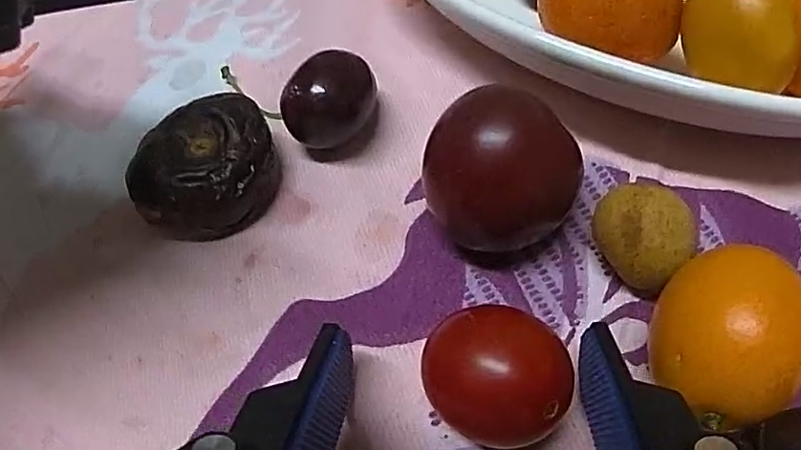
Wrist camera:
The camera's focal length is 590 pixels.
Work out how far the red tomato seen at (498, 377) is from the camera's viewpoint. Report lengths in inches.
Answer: Its depth is about 4.2 in.
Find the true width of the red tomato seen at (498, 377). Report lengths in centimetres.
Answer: Roughly 3.0 cm.
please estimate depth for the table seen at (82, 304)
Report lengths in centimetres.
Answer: Around 14.0 cm.
